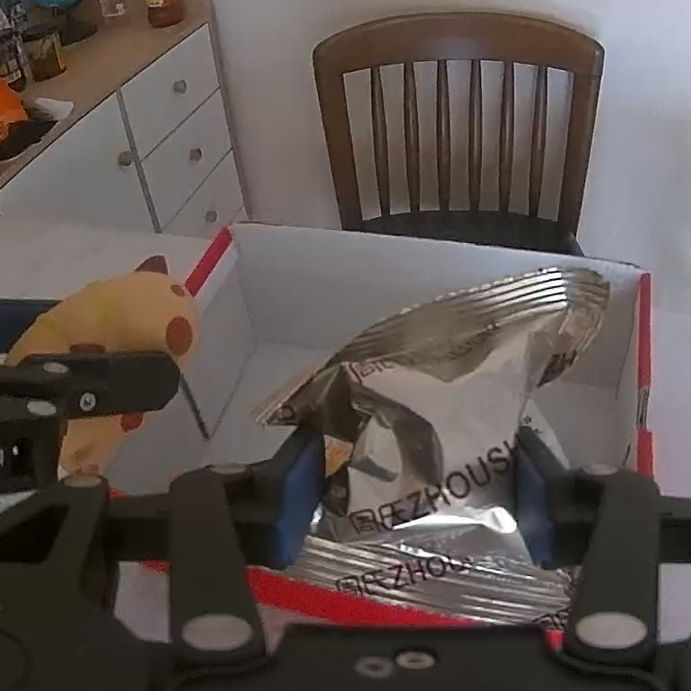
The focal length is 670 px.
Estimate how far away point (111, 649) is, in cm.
5.0
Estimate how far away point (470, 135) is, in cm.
110.9
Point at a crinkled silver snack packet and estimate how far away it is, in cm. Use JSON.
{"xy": [429, 393], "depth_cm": 13.1}
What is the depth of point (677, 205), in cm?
115.9
